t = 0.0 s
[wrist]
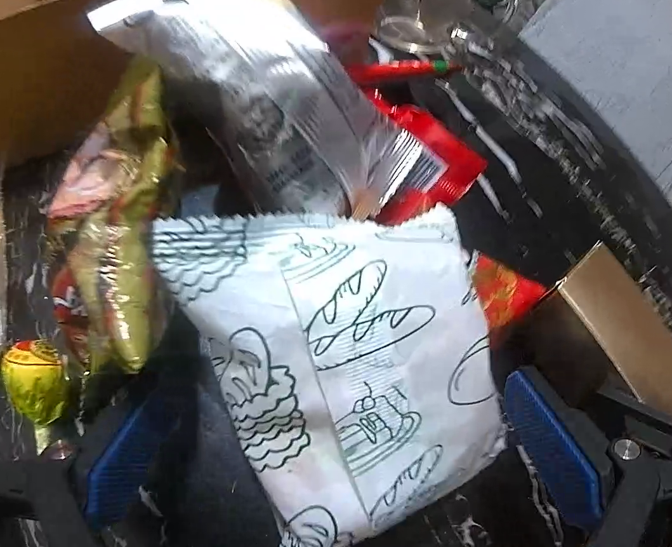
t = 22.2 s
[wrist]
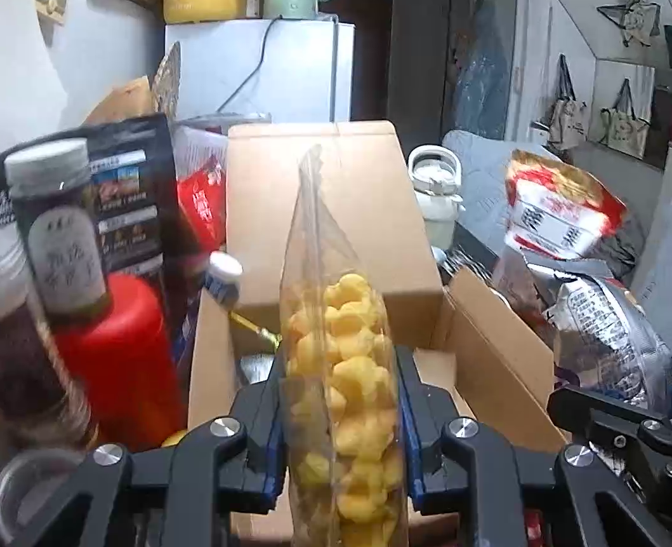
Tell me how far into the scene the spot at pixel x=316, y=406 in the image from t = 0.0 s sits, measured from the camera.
Approximately 3.4 in

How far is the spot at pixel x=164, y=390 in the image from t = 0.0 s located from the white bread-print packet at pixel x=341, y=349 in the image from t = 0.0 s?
Approximately 2.0 in

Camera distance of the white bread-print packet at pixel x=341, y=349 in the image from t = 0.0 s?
Approximately 3.5 in

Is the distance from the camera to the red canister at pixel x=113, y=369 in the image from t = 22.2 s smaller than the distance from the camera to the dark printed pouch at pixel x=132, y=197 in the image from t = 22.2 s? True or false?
True

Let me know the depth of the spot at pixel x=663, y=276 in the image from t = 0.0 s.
Approximately 7.8 in

